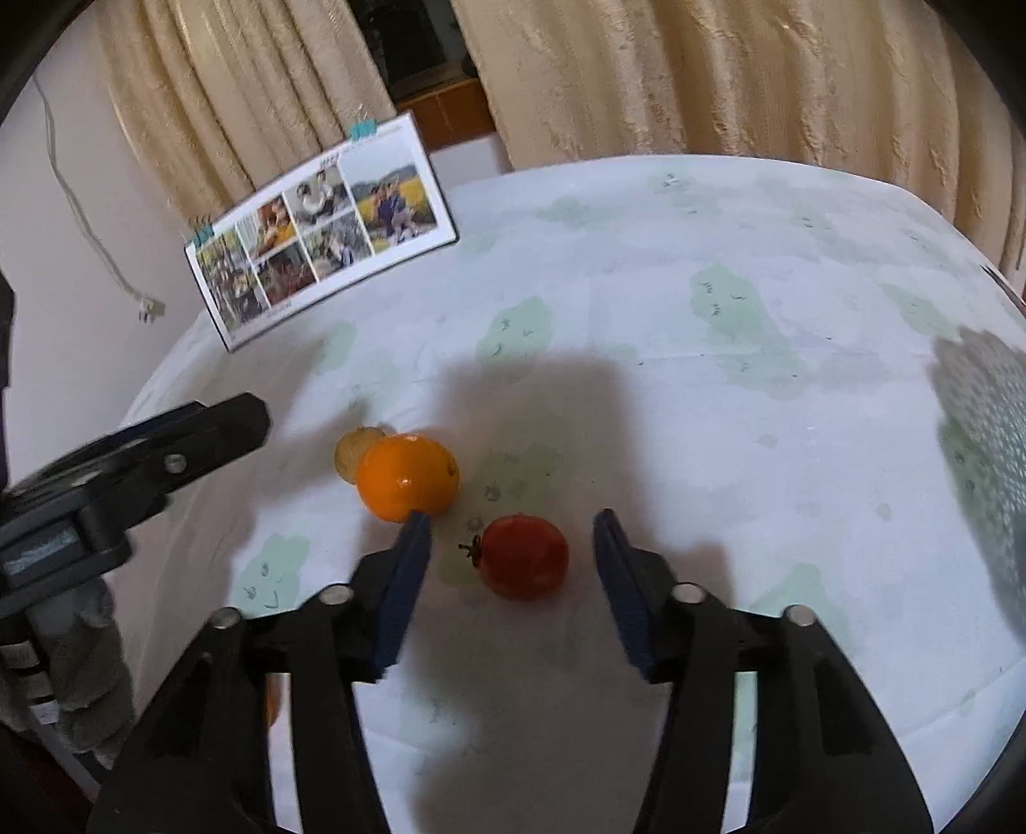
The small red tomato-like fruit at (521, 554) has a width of three centimetres.
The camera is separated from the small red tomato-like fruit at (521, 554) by twelve centimetres.
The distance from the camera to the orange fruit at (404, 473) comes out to fourteen centimetres.
